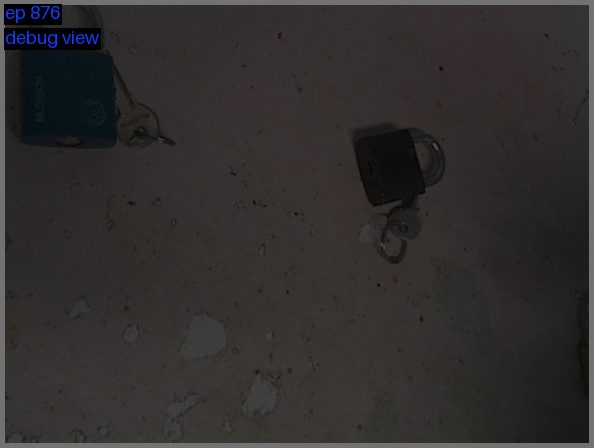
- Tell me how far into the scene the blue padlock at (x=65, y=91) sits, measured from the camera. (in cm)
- 22.7 cm
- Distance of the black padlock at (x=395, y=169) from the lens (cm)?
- 31.3 cm
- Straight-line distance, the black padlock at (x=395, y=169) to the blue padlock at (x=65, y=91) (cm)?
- 16.2 cm
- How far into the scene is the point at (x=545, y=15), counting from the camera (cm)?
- 41.8 cm
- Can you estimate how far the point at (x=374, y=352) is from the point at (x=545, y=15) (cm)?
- 24.2 cm
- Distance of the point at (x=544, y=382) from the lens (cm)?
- 35.9 cm
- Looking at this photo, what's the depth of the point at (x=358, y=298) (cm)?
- 30.2 cm
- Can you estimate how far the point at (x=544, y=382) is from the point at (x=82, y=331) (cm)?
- 25.3 cm
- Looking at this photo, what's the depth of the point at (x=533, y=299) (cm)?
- 36.6 cm
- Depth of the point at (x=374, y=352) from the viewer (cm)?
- 30.2 cm
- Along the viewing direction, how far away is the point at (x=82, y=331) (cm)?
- 22.9 cm
